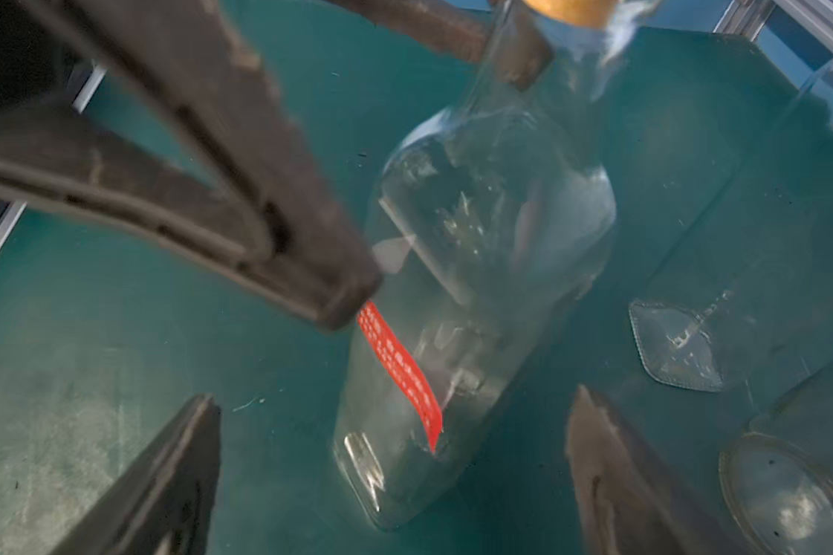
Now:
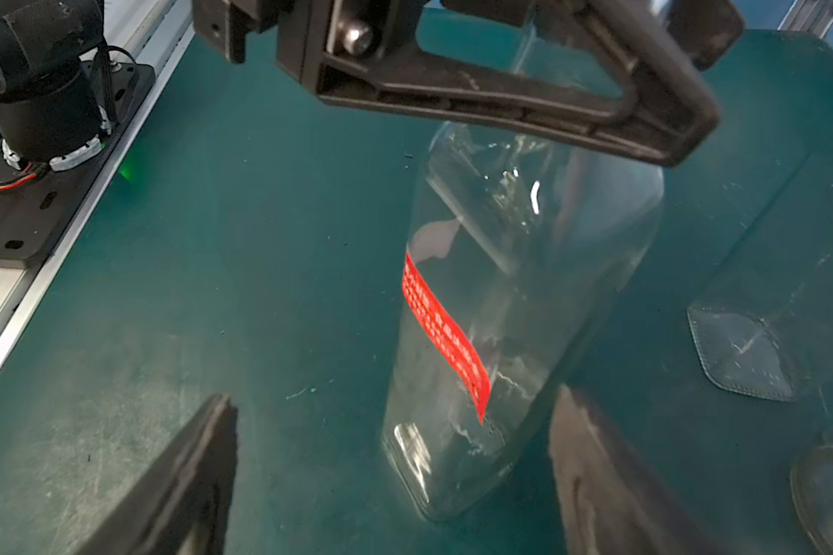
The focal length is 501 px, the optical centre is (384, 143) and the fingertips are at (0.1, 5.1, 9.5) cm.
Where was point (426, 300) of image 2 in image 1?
[378, 327]
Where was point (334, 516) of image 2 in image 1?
[283, 531]
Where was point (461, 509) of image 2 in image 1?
[411, 516]
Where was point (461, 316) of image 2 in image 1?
[410, 341]
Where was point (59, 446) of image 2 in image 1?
out of view
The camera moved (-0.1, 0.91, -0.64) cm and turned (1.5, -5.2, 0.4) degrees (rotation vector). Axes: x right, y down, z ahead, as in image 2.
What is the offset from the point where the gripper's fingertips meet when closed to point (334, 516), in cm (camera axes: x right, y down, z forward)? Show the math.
Same point in image 1: (283, 531)
Lens distortion: small
With the camera's turn undone = (283, 531) rotated by (-1.5, 5.2, -0.4) degrees = (331, 547)
Disparity in y = 547 - 516 = 31 px
Pixels from centre = 547 - 143 = 404 px
Depth = (focal length · move down - pixels from centre · move ahead) / disparity = (501 · 0.91 - 404 · (-0.64)) / 31 = (455.91 - (-258.56)) / 31 = 714.47 / 31 = 23.0 cm
Right of the camera ≈ -2.3 cm
Down from the camera ≈ 16.0 cm
Offset = (right, down, depth) - fingertips = (-2.3, 16.0, 23.0) - (0.1, 5.1, 9.5) = (-2.4, 10.9, 13.5) cm
Between the fingers? no
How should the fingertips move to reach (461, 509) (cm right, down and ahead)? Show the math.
Same point in image 1: (411, 516)
Lens distortion: small
With the camera's turn undone = (411, 516) rotated by (-1.5, 5.2, -0.4) degrees = (461, 540)
Disparity in y = 540 - 509 = 31 px
Pixels from centre = 540 - 143 = 397 px
Depth = (focal length · move down - pixels from centre · move ahead) / disparity = (501 · 0.91 - 397 · (-0.64)) / 31 = (455.91 - (-254.08)) / 31 = 709.99 / 31 = 22.9 cm
Right of the camera ≈ 3.5 cm
Down from the camera ≈ 15.7 cm
Offset = (right, down, depth) - fingertips = (3.5, 15.7, 22.9) - (0.1, 5.1, 9.5) = (3.4, 10.6, 13.4) cm
Between the fingers? no
